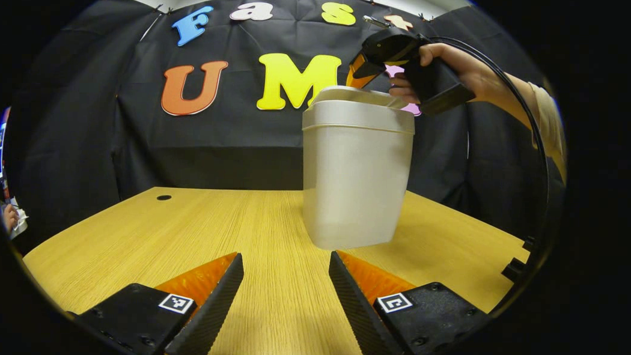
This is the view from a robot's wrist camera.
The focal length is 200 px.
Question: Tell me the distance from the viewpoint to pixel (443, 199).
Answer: 77.4 centimetres

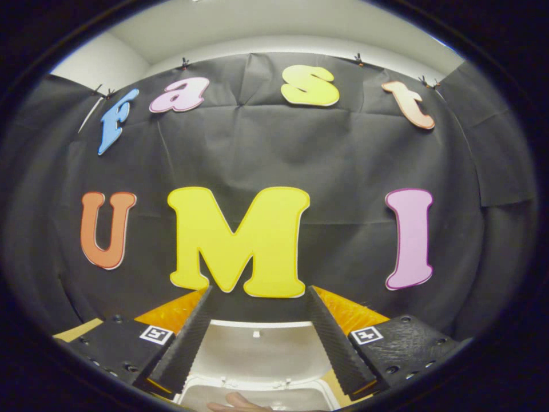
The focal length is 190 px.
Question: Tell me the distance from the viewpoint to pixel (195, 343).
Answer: 7.3 centimetres

